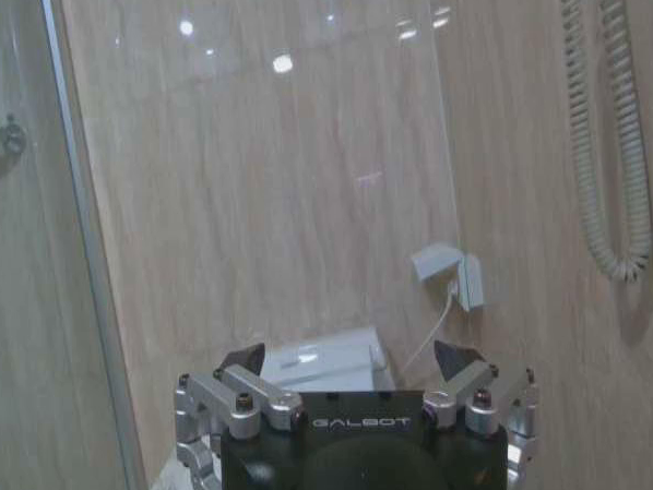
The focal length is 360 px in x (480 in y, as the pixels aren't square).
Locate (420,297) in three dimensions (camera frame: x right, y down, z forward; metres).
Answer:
(0.248, 0.103, 0.920)

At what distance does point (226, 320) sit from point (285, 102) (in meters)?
0.47

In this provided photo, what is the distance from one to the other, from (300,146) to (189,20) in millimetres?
391

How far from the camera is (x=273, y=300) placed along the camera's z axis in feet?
3.15

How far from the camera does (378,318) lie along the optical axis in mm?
932

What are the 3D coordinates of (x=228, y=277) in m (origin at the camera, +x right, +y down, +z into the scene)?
(-0.265, 0.066, 0.971)

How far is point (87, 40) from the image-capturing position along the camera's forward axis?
38.19 inches

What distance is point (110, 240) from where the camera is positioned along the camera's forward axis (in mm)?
994

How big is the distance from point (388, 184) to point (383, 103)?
0.16 meters

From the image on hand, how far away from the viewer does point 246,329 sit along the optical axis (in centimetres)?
97.6

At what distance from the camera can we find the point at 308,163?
3.075ft

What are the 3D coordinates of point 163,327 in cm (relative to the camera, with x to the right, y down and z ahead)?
(-45.3, 17.3, 99.4)

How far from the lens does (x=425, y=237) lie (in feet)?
2.99

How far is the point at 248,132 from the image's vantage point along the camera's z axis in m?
0.95

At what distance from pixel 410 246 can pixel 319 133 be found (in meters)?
0.32

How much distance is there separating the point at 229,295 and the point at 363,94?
537 mm

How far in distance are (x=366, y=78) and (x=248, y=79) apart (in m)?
0.31

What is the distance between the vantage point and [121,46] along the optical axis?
0.97m
